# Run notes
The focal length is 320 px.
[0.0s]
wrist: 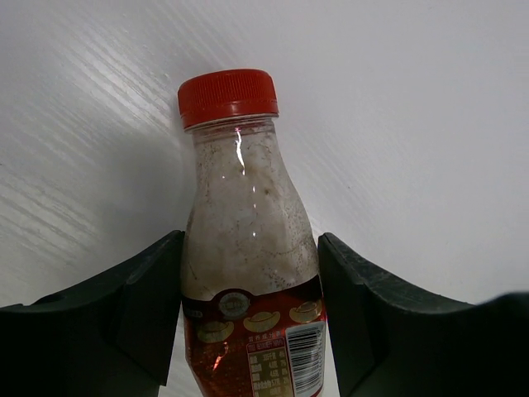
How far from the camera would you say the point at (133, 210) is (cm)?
~15.3 cm
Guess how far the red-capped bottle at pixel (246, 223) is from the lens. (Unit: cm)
~12.0 cm
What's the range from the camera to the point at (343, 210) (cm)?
~19.5 cm
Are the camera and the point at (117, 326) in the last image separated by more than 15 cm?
No
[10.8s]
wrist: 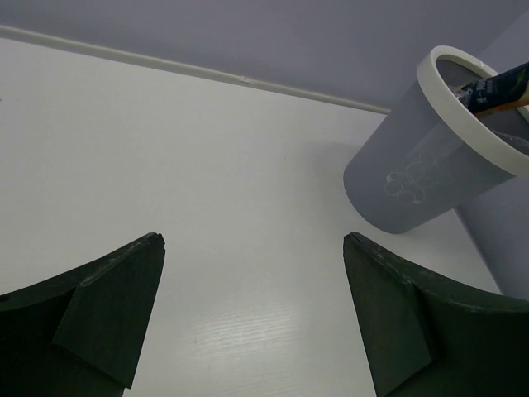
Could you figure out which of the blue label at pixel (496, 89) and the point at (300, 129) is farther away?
The point at (300, 129)
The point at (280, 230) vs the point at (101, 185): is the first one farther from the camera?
Yes
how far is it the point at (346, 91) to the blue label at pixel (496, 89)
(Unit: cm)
~43.7 cm
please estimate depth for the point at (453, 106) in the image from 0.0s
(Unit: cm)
~21.4 cm
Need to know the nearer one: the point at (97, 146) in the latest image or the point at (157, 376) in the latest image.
The point at (157, 376) in the latest image
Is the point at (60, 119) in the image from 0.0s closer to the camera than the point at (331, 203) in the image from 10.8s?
Yes
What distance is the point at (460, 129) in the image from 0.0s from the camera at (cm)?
~21.9 cm
